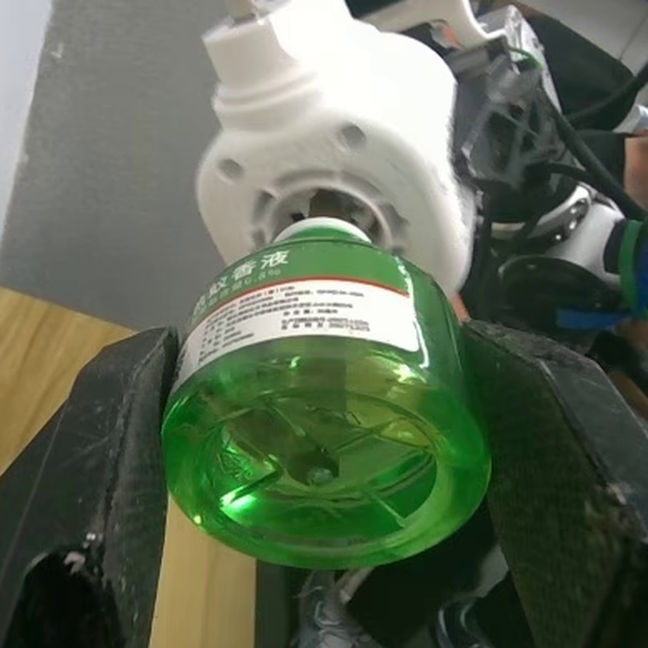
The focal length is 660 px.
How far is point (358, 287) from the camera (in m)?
0.086
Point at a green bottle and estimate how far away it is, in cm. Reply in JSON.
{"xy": [325, 448], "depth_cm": 8.6}
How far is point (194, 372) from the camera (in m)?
0.084
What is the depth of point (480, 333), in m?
0.090
